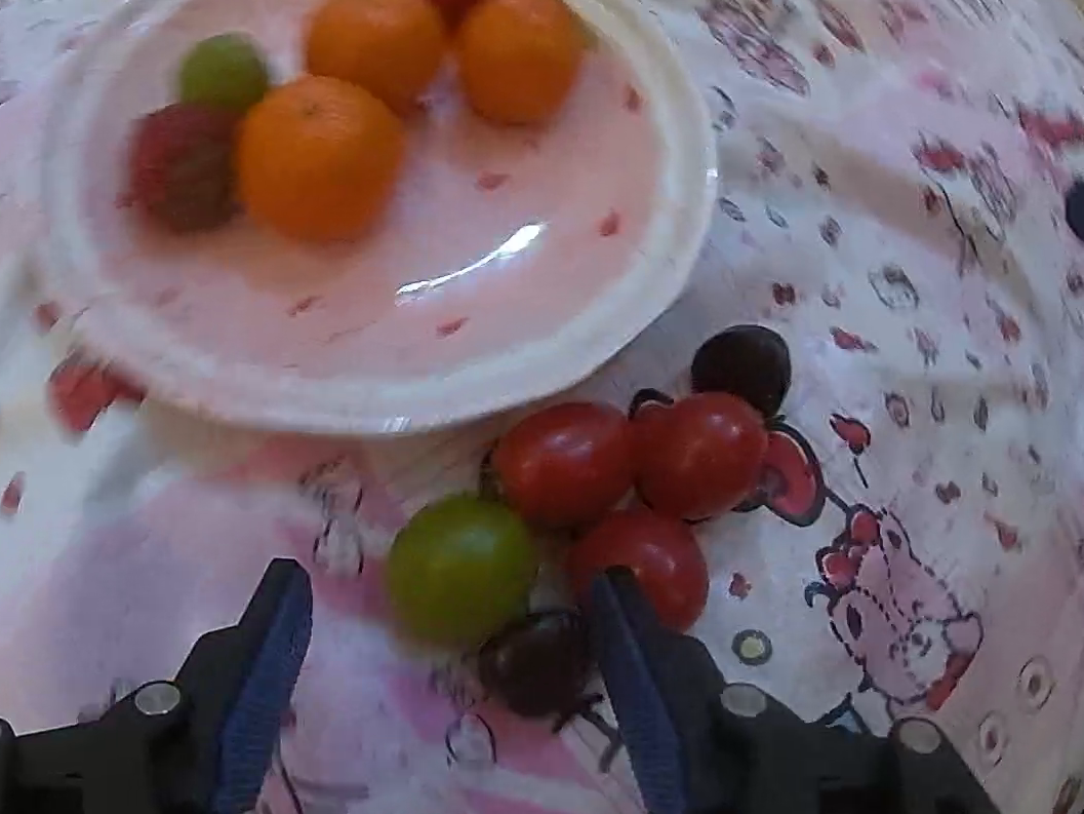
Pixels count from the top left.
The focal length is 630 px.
Question: Photographed from the same distance, which would take up more pixels in the image, the green fruit at column 460, row 568 or the pink plate at column 444, row 333?
Answer: the pink plate

Question: Is it false that the green fruit at column 460, row 568 is smaller than the pink plate at column 444, row 333 in real life?
Answer: no

